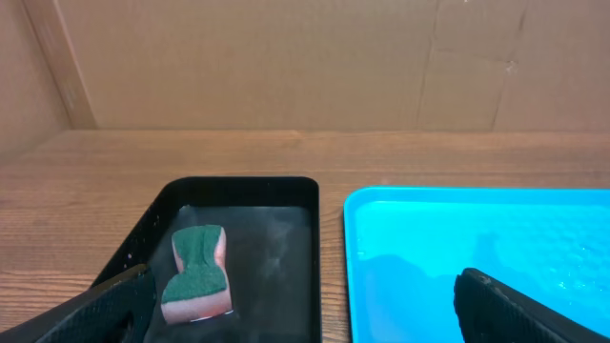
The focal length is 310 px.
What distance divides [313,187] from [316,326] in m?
0.162

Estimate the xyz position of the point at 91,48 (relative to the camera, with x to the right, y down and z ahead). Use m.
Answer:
(-0.401, -0.233, 0.574)

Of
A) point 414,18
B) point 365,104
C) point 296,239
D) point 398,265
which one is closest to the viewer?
point 398,265

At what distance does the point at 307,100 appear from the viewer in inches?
23.42

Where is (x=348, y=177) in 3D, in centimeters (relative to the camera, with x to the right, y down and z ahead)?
(6.2, 0.8, 46.0)

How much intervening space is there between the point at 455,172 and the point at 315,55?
30.9 centimetres

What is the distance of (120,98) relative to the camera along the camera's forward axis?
618mm

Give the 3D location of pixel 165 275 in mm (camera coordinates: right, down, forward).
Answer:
(-139, 102, 303)

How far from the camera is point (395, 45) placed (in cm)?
53.8

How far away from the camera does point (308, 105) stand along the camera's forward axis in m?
0.600

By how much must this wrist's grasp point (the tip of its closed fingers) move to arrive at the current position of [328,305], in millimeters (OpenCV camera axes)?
(21, 85, 180)

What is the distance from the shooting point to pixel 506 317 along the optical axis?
72 millimetres

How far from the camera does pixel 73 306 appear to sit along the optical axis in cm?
6.6

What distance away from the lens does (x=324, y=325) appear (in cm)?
25.8

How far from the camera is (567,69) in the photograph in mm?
538

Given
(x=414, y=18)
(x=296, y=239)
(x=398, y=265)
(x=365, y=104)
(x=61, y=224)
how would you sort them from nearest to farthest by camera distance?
(x=398, y=265) < (x=296, y=239) < (x=61, y=224) < (x=414, y=18) < (x=365, y=104)

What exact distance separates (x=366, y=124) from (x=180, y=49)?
0.375 meters

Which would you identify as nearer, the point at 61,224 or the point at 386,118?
the point at 61,224

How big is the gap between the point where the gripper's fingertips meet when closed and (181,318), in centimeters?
20.4

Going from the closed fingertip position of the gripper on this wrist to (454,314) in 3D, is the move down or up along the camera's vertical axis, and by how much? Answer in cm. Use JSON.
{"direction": "down", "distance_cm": 8.7}

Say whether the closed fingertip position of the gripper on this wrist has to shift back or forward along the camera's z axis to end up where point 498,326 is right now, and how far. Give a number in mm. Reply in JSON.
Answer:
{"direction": "back", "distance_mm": 19}

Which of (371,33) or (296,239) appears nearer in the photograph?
(296,239)

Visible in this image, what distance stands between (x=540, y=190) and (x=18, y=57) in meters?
0.862

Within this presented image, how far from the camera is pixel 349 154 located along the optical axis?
52.1cm

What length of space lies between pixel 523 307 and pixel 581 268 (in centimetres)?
32.7

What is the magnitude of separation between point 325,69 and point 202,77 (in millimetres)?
233

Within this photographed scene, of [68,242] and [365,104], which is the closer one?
[68,242]
